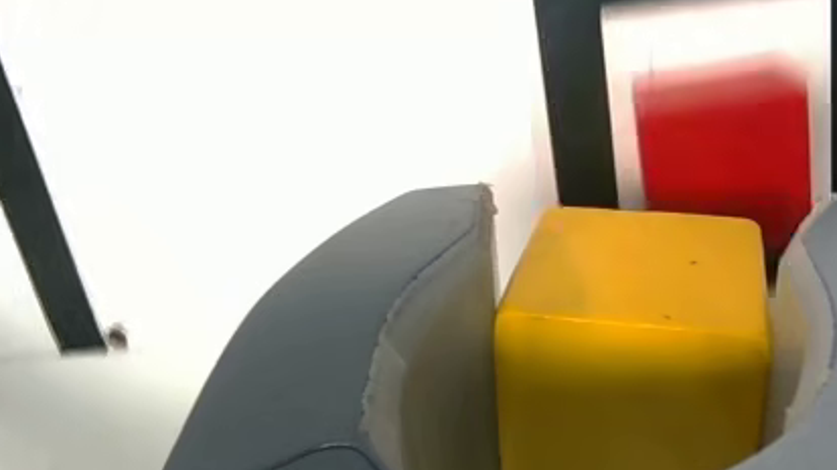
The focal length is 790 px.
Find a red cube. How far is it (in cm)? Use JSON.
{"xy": [722, 132], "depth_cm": 19.0}
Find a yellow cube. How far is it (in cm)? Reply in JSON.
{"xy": [631, 325], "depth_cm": 11.6}
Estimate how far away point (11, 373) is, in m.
0.30
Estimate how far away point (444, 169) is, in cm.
24.3
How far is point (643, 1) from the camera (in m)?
0.22
